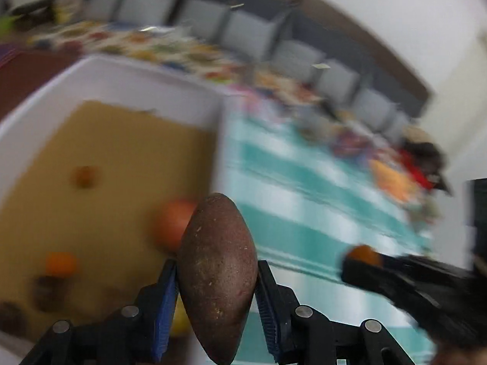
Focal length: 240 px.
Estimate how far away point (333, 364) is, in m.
0.054
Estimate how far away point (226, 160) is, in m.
0.303
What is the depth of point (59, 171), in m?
0.304
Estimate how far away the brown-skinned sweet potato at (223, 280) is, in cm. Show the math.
Real size ~ 3.9 cm
Opposite edges: (177, 271), (254, 286)
Apparent size = sqrt((254 - 177)**2 + (286 - 271)**2) = 78 px
Distance = focal length * real size / apparent size = 240 * 3.9 / 78 = 12.0 cm
